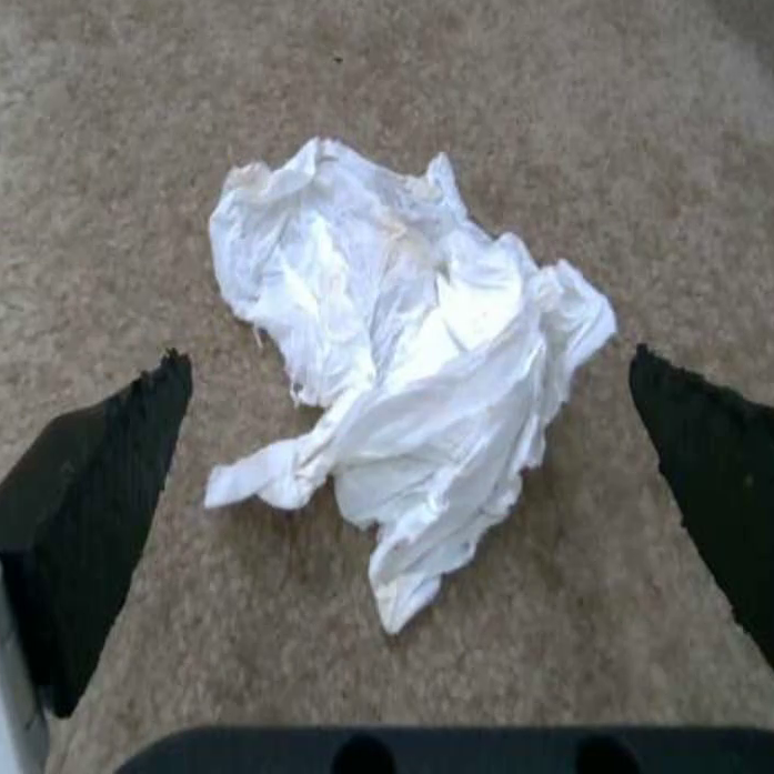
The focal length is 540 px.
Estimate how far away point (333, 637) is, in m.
0.132
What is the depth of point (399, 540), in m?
0.132
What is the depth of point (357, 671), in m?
0.129
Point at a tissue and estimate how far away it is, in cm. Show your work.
Pixel: (403, 352)
Edges: (211, 252), (525, 470)
Size in the image = √((525 − 211)² + (470 − 252)²) = 382 px
Actual size ≈ 10.4 cm
Depth = focal length × actual size ÷ size in the image = 540 × 10.4 ÷ 382 = 14.7 cm
